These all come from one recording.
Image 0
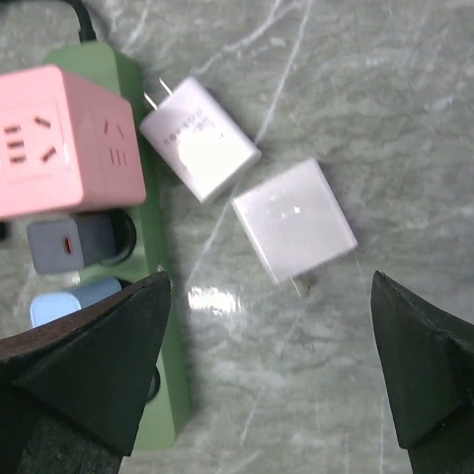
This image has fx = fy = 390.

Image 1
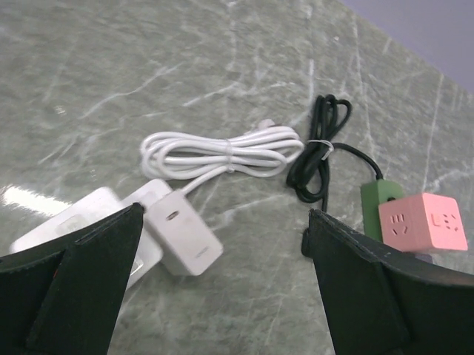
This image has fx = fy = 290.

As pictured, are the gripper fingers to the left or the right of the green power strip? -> left
